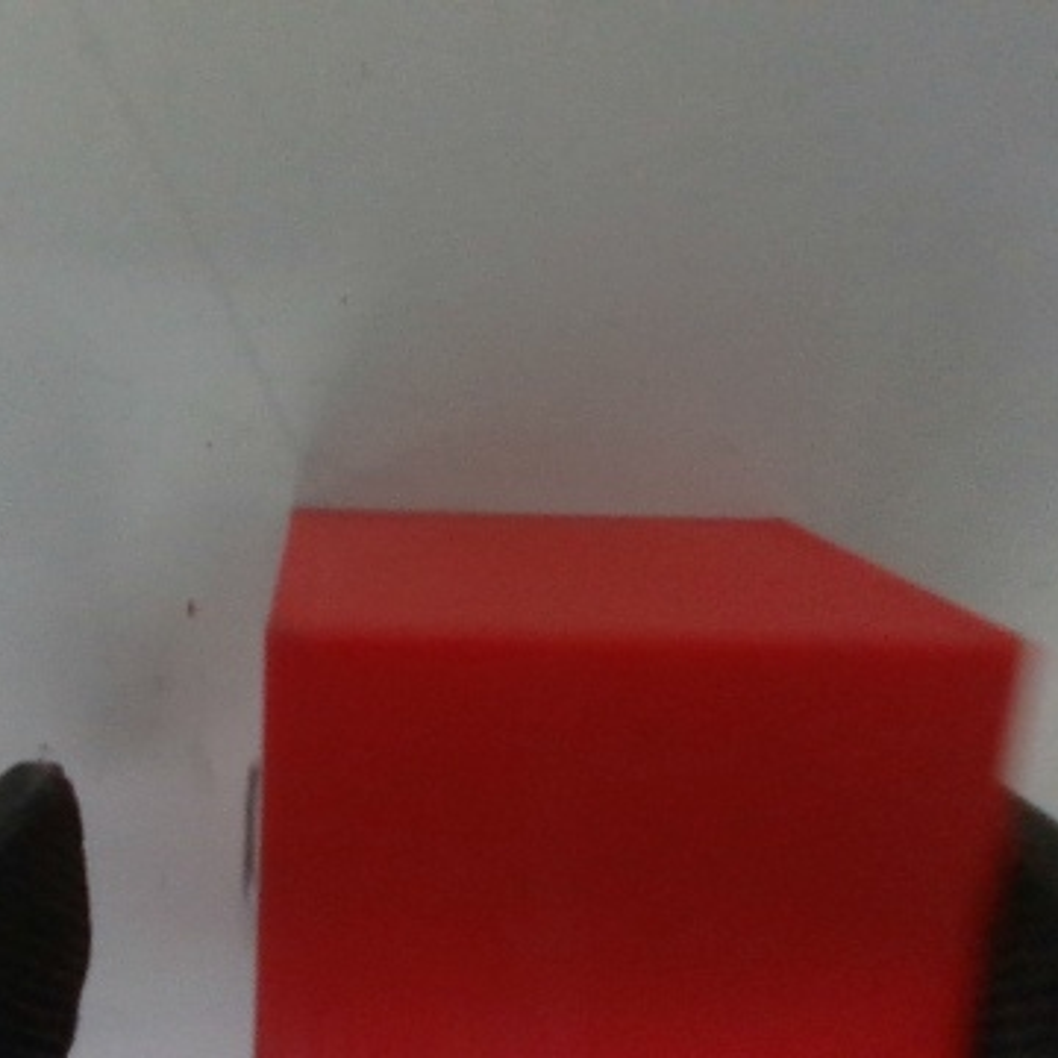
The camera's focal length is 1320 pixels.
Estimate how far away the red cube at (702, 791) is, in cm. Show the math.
True span ≈ 5.6 cm
Endpoints: (264, 783), (1005, 798)
Span in pixels = √((1005 - 264)² + (798 - 783)²) = 741 px
Depth = focal length · true span / span in pixels = 1320 · 5.6 / 741 = 10.0 cm
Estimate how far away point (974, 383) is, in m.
0.128
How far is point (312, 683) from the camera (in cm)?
9.0
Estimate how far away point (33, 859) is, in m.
0.108
